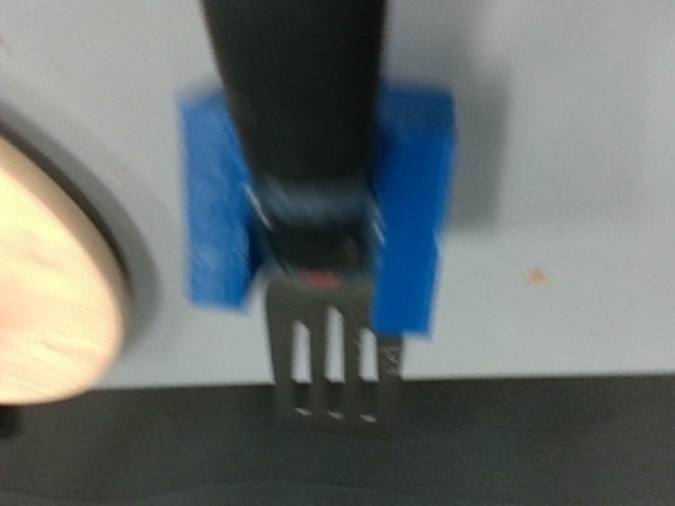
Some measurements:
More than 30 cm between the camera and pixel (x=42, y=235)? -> No.
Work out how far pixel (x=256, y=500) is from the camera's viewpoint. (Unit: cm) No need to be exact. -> 37 cm.
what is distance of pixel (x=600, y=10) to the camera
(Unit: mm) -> 143 mm.
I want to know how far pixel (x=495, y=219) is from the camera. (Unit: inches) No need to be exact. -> 7 in.
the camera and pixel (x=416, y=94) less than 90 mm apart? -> No.
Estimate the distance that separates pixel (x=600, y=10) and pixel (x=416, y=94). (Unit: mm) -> 41 mm.
